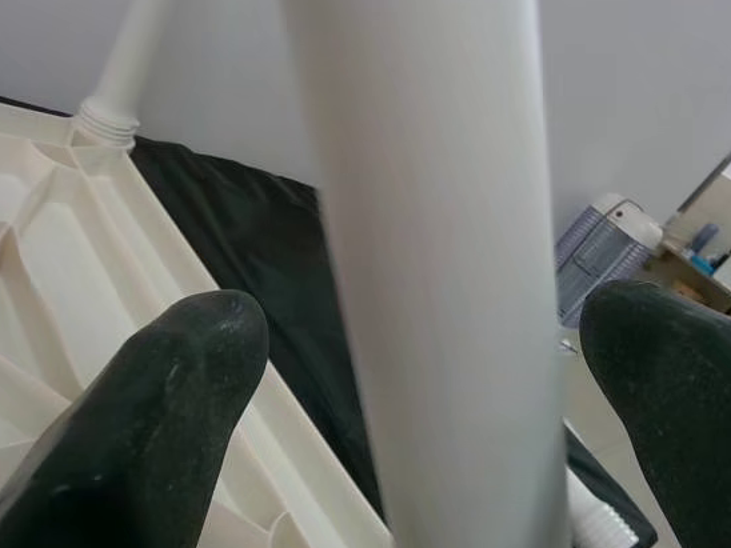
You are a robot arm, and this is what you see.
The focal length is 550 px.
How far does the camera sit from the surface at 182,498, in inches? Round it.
3 inches

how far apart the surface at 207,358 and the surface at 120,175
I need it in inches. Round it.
18 inches

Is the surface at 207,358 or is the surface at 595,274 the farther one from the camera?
the surface at 595,274

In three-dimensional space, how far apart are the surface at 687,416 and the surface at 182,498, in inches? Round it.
3 inches

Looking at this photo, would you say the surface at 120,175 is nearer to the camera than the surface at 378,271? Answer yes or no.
no

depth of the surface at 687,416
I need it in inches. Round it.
3 inches

